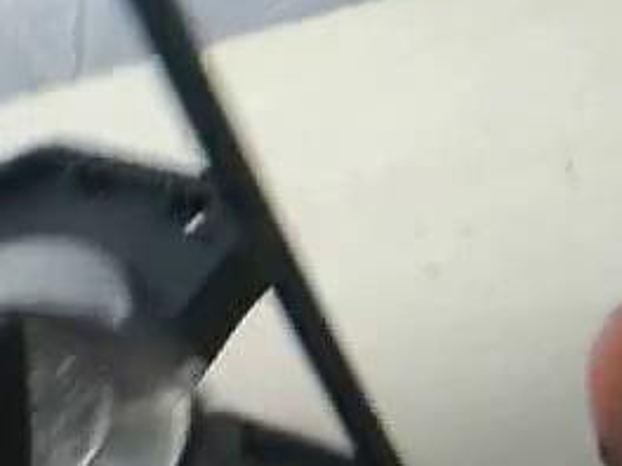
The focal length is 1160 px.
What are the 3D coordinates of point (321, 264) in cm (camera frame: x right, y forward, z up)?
(0.5, 58.1, -1.5)

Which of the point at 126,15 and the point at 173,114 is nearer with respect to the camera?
the point at 173,114

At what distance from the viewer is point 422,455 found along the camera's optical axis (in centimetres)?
48.7

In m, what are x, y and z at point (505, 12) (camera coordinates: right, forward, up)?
(0.113, 0.661, 0.127)

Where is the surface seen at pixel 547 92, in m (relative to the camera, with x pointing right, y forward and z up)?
(0.124, 0.602, 0.073)

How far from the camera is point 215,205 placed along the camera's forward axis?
348 millimetres

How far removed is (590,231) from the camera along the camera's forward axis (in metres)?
0.529

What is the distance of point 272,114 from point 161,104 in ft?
0.275

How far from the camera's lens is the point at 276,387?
1.765 ft

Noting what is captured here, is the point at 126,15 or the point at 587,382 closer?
the point at 587,382

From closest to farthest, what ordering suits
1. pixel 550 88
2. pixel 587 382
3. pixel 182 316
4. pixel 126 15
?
pixel 182 316 < pixel 587 382 < pixel 550 88 < pixel 126 15

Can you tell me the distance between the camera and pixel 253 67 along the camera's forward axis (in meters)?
0.716

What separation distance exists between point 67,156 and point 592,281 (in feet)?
0.790

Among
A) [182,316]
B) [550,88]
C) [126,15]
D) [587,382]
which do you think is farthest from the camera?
[126,15]

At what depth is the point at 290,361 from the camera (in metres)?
0.545

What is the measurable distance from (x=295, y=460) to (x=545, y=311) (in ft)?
0.405

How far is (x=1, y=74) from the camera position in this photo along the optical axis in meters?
0.914

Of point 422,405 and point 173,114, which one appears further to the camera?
point 173,114

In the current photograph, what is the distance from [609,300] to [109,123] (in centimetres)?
35.3

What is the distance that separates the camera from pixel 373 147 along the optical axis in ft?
2.046

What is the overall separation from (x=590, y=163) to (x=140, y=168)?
0.263 m

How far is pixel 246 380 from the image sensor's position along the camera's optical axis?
1.797ft

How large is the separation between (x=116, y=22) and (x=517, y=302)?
18.44 inches
